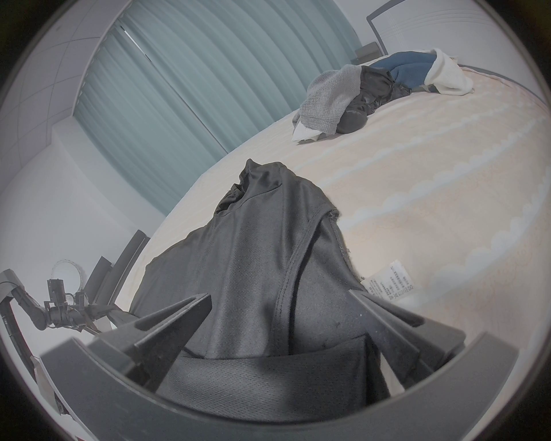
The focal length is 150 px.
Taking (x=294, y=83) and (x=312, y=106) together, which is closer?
(x=312, y=106)

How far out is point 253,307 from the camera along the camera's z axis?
0.12 meters

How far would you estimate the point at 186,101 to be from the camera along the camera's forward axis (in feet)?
3.72

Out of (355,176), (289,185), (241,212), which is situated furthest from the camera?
(241,212)

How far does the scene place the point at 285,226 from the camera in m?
0.15

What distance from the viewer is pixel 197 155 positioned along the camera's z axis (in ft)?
5.12

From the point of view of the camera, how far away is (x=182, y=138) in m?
1.41

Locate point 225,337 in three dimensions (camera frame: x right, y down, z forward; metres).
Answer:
(-0.042, 0.099, 0.104)

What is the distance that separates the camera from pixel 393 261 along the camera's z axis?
0.08 meters

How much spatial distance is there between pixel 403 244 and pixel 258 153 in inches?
19.92

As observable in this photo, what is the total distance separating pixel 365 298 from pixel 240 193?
26.9cm

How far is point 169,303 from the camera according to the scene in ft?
0.63

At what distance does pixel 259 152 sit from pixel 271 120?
1061mm

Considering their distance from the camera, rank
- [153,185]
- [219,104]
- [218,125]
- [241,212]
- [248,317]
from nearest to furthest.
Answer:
[248,317] < [241,212] < [219,104] < [218,125] < [153,185]

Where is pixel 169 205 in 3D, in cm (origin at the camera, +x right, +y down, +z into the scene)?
(-170.8, -25.3, 209.8)

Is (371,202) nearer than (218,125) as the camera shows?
Yes

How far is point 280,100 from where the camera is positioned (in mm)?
1160

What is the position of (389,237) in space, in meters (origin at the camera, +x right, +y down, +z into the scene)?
(0.086, 0.013, 0.095)

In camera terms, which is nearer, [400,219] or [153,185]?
[400,219]

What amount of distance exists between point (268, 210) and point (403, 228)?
0.15 meters

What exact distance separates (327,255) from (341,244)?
0.01 metres

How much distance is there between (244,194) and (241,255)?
0.495 feet

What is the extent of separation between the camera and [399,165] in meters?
0.13
